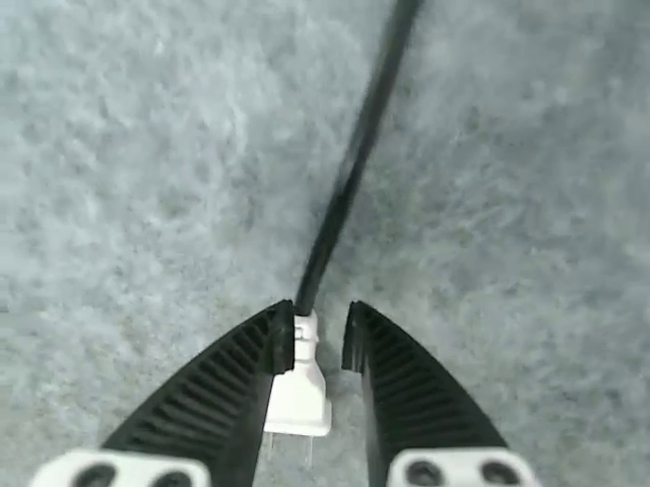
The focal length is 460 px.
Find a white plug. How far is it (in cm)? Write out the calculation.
Position in the image: (297, 396)
Opposite edges: (296, 434), (308, 317)
Size in pixels = √((308 - 296)² + (434 - 317)²) = 118 px
Actual size ≈ 3.5 cm
Depth = focal length · actual size / size in pixels = 460 · 3.5 / 118 = 13.6 cm
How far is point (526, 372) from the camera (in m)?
0.149
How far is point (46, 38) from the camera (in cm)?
11.2
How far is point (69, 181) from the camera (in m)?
0.127
